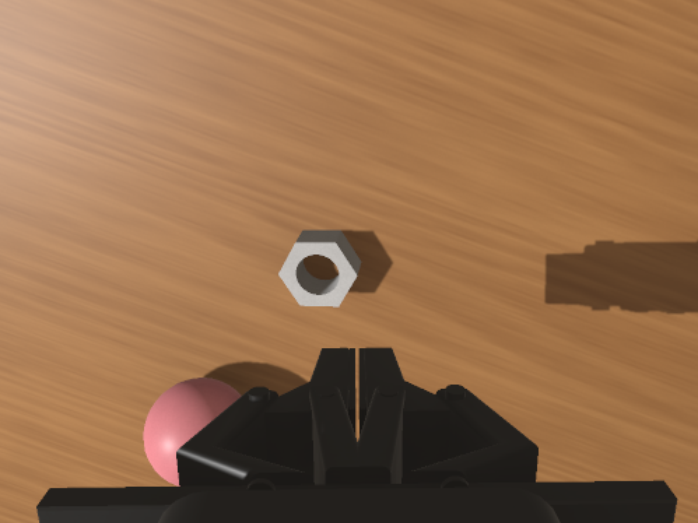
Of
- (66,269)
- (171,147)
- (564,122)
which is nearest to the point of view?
(564,122)

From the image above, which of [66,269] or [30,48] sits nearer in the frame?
[30,48]

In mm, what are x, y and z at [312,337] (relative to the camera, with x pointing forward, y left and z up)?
(255, 15, -31)

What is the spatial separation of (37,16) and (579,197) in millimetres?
203

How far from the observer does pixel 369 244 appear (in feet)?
0.775

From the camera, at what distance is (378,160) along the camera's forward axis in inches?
8.79

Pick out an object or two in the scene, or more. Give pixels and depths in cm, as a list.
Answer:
- ball (182, 420): 23.5 cm
- nut (308, 283): 23.8 cm

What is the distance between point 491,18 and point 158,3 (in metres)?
0.113

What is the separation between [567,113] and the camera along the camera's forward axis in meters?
0.208

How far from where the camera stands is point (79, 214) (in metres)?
0.247

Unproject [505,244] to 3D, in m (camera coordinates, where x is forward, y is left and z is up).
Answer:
(0.229, -0.058, 0.006)

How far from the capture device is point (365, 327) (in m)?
0.250

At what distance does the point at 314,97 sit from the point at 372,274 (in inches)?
2.78

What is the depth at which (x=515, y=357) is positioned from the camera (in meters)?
0.247

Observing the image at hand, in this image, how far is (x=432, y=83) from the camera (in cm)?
21.0

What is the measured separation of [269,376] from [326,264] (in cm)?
5.9

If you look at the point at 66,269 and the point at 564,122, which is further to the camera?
the point at 66,269

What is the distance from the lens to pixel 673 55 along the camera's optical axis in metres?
0.197
